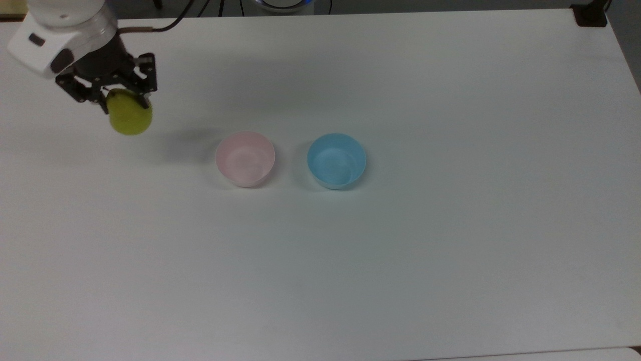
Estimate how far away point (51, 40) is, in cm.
52.0
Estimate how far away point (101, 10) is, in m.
0.532
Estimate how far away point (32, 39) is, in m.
0.522
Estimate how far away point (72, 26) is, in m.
0.517
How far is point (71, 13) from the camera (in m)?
0.505
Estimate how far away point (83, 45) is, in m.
0.540
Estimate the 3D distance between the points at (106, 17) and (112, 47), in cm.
4.9
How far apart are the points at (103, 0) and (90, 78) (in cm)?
15.0
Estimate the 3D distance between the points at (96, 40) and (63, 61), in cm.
4.7
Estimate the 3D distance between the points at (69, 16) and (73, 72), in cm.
15.1
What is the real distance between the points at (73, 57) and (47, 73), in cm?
3.7
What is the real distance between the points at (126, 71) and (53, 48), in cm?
13.3
